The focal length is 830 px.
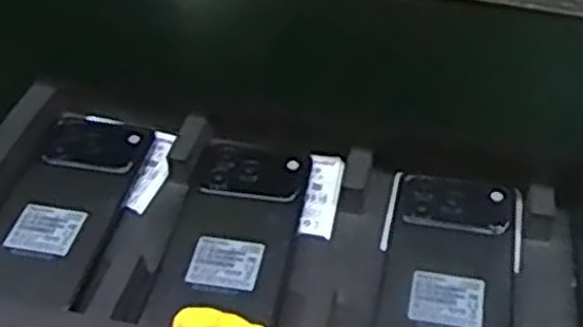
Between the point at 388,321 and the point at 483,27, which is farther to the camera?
the point at 483,27

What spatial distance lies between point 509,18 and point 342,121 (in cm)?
20.2

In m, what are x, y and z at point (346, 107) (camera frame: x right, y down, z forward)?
(0.059, -0.060, 0.888)

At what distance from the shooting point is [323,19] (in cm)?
86.1

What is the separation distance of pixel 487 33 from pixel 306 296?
48.1 cm

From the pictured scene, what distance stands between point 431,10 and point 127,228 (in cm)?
45.8

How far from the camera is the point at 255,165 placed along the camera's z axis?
0.553 metres

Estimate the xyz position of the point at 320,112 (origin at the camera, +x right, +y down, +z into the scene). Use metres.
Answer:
(0.031, -0.055, 0.888)

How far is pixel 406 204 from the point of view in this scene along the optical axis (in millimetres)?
526

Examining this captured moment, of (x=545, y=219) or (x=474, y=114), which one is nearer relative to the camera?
(x=545, y=219)

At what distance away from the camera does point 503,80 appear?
2.869 feet

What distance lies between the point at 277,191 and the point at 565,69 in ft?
1.478

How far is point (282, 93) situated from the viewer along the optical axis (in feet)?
2.896

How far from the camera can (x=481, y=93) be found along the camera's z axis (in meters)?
0.882

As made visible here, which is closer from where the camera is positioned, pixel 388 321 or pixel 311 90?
pixel 388 321

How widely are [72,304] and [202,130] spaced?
15.6 cm

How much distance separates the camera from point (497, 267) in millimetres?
488

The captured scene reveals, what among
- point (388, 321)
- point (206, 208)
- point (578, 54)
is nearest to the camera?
point (388, 321)

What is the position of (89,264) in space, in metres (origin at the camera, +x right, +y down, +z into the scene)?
(-0.119, 0.060, 0.493)

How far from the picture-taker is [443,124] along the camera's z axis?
896 millimetres

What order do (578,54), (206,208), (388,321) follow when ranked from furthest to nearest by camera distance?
(578,54) > (206,208) > (388,321)

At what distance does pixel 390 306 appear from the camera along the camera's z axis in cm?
46.8

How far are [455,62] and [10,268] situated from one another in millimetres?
539
